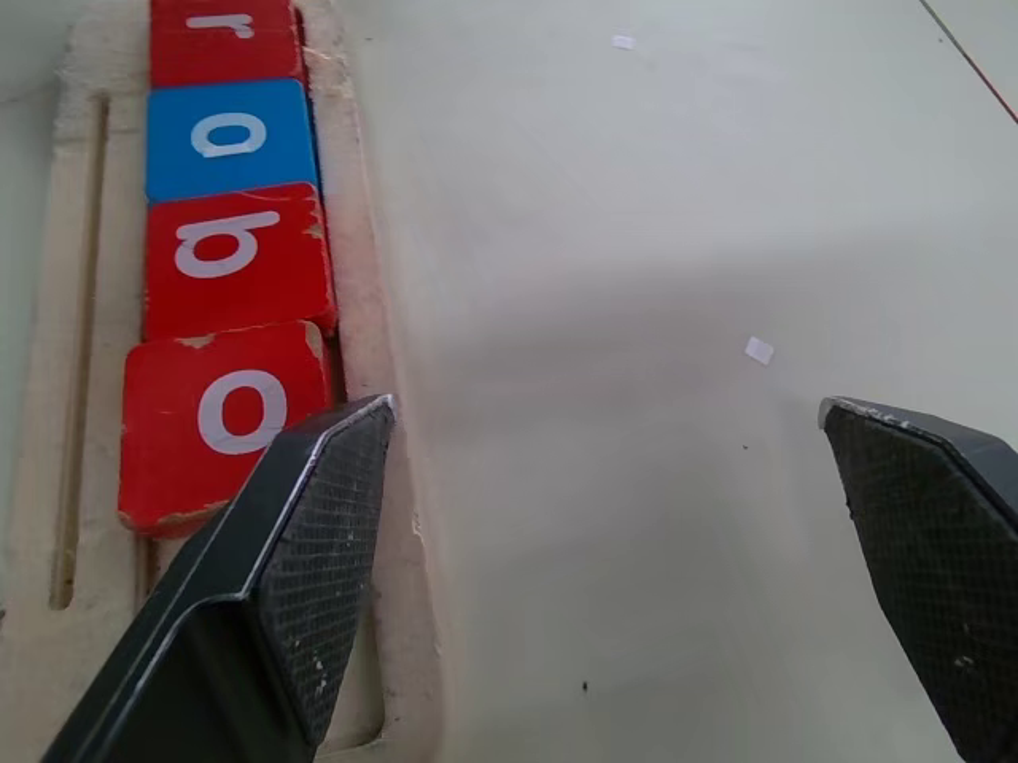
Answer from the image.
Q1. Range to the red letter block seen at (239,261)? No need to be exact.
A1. I'd estimate 11 cm.

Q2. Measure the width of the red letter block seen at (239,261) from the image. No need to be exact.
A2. I'd estimate 3 cm.

